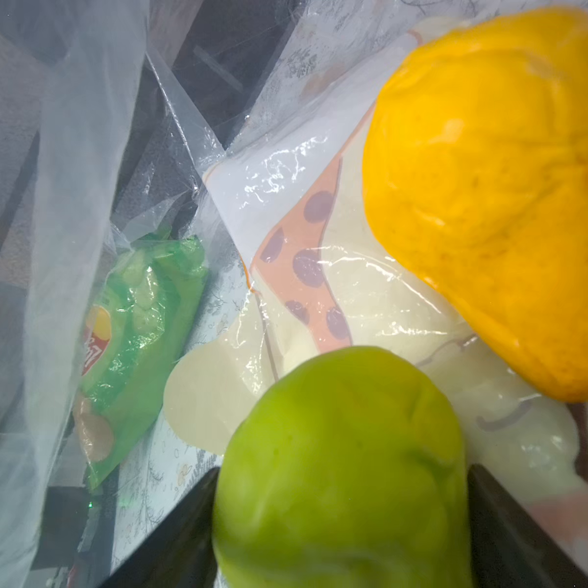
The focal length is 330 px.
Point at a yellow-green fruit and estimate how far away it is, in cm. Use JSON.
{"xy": [342, 507], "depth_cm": 6.1}
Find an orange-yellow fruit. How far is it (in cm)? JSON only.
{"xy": [511, 135], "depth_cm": 6.2}
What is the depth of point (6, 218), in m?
0.432
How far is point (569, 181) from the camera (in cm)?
6.1
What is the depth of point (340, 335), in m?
0.144
